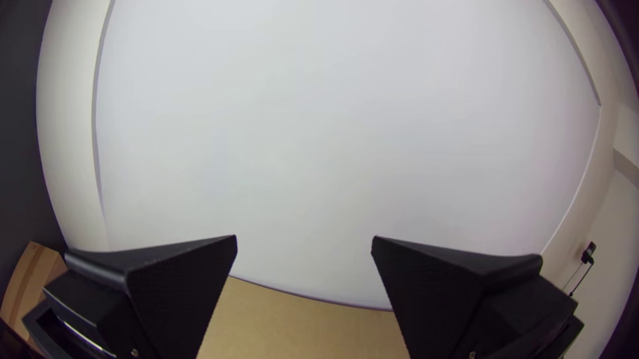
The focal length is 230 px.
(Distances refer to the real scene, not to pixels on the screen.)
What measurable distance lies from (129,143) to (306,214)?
483mm

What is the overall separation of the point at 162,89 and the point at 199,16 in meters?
0.174

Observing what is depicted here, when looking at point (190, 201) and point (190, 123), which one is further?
point (190, 201)

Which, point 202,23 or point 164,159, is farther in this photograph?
point 164,159

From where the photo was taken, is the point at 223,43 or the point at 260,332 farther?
the point at 260,332

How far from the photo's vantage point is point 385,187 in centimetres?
48.1

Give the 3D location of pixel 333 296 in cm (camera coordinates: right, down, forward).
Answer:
(8.8, 35.8, 65.2)

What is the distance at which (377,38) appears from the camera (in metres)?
0.348

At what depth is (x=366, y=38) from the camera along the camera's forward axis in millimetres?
350

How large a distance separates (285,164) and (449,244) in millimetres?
516

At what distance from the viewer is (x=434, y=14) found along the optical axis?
0.306 meters

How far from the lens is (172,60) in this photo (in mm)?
371

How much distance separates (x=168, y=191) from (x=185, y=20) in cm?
40.6

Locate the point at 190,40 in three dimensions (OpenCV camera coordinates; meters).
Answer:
(-0.231, -0.285, 0.355)

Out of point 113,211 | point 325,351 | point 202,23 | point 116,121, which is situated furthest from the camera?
point 113,211

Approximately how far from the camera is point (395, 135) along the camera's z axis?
43.0cm

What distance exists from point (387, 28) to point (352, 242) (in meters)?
0.485

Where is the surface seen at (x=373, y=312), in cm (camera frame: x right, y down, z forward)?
(22.5, 43.3, 64.9)

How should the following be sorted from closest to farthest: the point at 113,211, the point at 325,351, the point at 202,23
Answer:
the point at 202,23 < the point at 325,351 < the point at 113,211

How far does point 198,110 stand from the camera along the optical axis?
0.417 meters

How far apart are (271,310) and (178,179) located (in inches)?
16.74

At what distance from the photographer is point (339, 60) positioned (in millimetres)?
372

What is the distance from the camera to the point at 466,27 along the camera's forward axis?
0.304m
